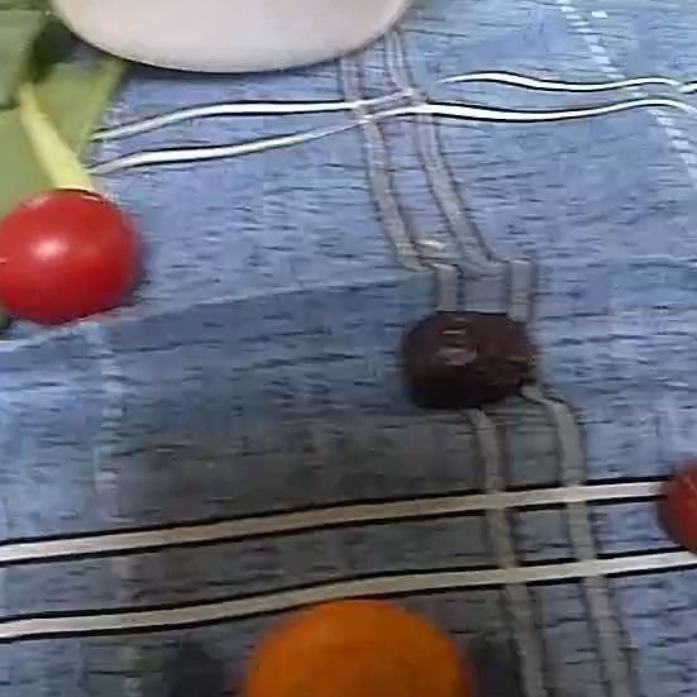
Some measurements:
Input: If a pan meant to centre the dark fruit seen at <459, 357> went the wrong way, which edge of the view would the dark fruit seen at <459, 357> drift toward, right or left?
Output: Right
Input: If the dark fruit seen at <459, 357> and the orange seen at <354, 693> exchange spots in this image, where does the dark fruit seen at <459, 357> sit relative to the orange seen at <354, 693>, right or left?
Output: Left
